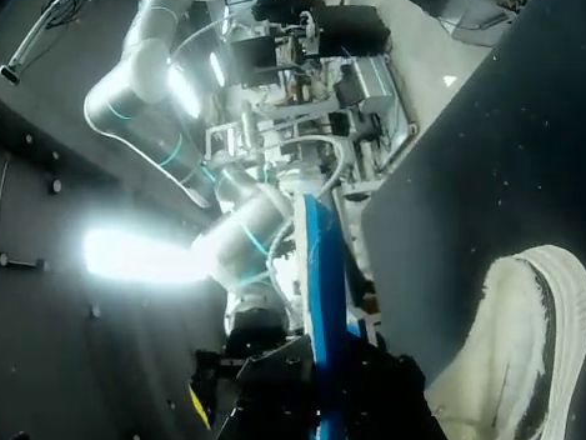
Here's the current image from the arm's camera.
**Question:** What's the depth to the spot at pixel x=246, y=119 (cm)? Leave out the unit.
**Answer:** 183.9

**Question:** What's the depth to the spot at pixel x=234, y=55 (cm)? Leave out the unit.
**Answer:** 180.4

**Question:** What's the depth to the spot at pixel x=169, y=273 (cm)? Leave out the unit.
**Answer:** 298.8

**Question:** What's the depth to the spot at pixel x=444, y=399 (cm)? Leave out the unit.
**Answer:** 13.9

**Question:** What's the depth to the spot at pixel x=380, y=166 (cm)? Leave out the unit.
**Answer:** 230.1

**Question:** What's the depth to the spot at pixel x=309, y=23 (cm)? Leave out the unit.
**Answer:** 173.4

